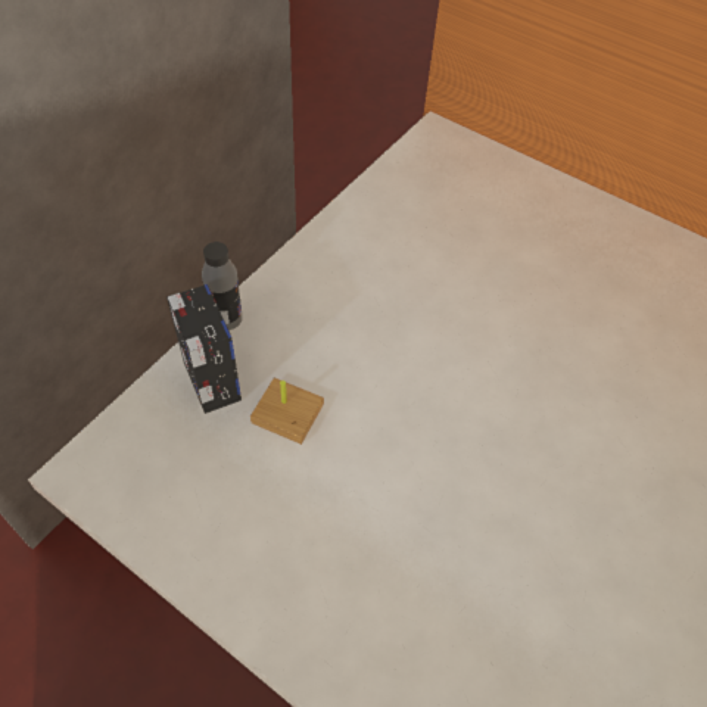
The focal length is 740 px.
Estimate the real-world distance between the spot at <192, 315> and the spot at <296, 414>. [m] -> about 0.177 meters
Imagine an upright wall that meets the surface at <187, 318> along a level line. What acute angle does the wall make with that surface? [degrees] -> about 89 degrees
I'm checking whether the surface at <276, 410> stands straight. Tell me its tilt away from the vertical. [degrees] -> about 89 degrees
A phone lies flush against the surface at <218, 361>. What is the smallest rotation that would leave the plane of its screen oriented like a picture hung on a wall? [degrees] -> about 0 degrees
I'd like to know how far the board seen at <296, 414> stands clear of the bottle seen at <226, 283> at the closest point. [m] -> about 0.107 meters
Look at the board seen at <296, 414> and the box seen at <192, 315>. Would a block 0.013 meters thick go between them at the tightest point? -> yes
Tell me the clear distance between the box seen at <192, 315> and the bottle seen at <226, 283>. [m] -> about 0.034 meters
